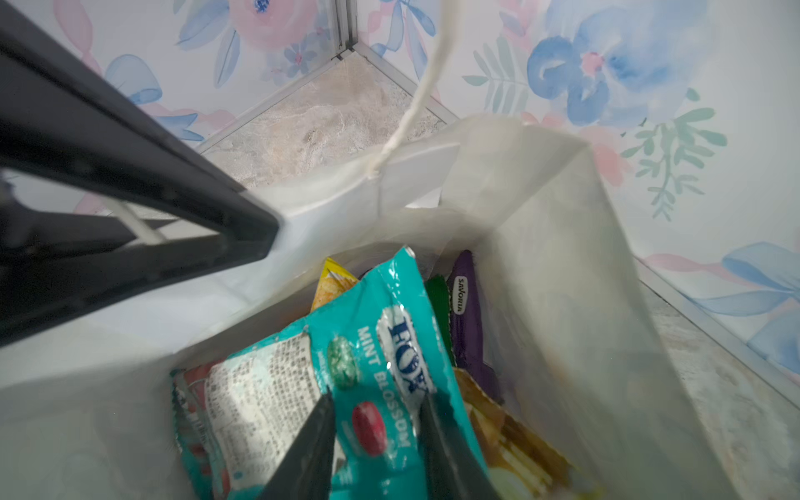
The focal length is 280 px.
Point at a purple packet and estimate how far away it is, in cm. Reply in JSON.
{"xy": [462, 283], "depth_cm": 18.4}
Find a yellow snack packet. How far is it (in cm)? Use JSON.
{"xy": [337, 280], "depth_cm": 11.9}
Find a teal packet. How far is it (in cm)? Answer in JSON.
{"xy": [371, 339], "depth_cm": 9.3}
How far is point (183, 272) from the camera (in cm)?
8.1
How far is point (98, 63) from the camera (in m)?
0.331
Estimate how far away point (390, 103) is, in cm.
45.4
